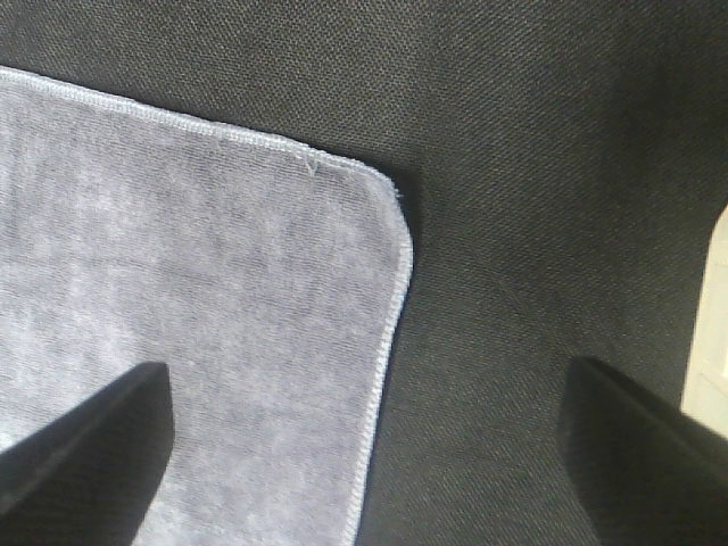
Relative to the jaws, the side-to-side position of the black cloth @ (547, 135) is 7.6 cm to the right.
The black cloth @ (547, 135) sits 22.9 cm from the camera.
According to the wrist camera, the black cloth @ (547, 135) sits relative to the claw's center line at 3.5 cm up.
